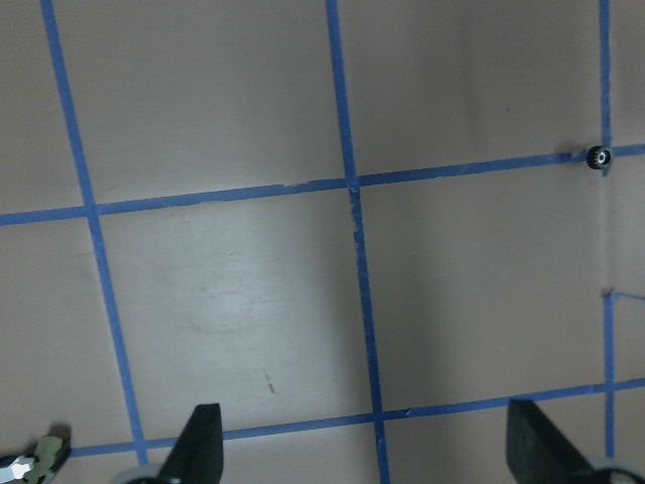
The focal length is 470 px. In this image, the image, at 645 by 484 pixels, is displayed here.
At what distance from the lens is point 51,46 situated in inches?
15.75

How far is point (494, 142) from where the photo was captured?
0.434 meters

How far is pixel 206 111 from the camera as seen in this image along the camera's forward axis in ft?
1.366

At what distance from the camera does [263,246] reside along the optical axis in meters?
0.440

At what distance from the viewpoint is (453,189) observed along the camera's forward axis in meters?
0.439

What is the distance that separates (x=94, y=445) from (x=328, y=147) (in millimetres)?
375

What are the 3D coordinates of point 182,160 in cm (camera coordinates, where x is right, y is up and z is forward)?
(-12.9, 7.5, 42.3)

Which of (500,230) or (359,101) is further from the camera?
(500,230)

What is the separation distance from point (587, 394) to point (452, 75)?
13.86 inches

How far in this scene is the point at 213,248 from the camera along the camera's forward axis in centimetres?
43.8

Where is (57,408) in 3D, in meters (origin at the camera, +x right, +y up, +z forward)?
(-0.263, -0.163, 0.459)

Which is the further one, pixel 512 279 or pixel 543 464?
pixel 512 279

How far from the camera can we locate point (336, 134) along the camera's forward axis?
0.426m

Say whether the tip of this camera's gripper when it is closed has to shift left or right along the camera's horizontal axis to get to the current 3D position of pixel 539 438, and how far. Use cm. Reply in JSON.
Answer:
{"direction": "right", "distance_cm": 4.4}

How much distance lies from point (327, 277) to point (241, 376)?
13.1 cm

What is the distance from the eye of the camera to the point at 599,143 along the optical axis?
43.8 centimetres

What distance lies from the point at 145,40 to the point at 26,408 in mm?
369

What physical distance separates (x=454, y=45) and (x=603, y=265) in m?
0.258

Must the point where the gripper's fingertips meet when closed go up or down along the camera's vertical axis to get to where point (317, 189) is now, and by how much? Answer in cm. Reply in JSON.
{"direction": "up", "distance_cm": 10.8}

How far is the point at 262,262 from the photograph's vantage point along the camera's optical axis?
44.3 centimetres

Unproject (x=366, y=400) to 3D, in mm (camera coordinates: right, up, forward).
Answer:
(42, -159, 473)

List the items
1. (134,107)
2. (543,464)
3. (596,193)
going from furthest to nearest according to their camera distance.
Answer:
(596,193)
(134,107)
(543,464)

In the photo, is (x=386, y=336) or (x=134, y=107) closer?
(x=134, y=107)

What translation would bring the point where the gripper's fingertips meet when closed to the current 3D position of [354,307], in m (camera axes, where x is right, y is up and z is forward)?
(0.016, -0.004, 0.295)

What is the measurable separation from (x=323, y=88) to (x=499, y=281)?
0.819ft

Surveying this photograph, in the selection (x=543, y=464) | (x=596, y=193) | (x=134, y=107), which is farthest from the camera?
(x=596, y=193)

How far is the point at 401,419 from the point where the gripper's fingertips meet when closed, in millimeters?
348
